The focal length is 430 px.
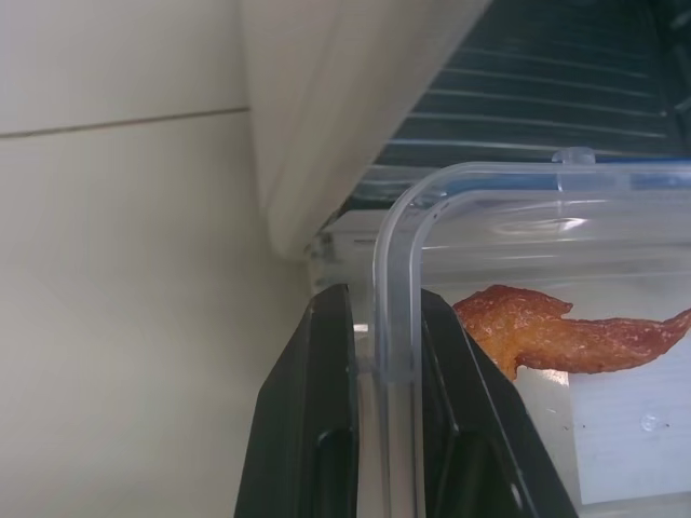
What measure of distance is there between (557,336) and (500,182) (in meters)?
0.070

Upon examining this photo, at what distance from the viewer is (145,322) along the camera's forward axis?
164mm

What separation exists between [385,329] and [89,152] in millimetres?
162

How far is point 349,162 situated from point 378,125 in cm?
1.2

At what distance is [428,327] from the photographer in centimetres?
7.5

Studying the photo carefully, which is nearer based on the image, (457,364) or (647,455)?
(457,364)

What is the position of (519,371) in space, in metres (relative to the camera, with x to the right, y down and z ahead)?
(0.064, 0.041, 0.155)

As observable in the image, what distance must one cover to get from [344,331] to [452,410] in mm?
22

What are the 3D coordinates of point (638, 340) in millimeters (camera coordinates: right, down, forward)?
(99, 27, 142)

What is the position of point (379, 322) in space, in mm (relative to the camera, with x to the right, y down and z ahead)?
(6, 11, 78)

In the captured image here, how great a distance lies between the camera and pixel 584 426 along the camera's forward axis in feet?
0.507

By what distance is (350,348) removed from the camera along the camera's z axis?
0.070 m

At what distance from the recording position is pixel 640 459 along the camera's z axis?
0.156 meters

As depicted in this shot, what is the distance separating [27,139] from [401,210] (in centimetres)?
17.1

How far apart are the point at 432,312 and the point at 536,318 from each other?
0.072 metres

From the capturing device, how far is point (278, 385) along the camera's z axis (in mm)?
67

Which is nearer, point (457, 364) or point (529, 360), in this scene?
point (457, 364)

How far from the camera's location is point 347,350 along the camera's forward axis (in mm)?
69

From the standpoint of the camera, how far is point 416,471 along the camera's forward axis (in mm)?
72

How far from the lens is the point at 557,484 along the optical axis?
0.057 metres

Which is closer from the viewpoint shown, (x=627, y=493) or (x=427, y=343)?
(x=427, y=343)
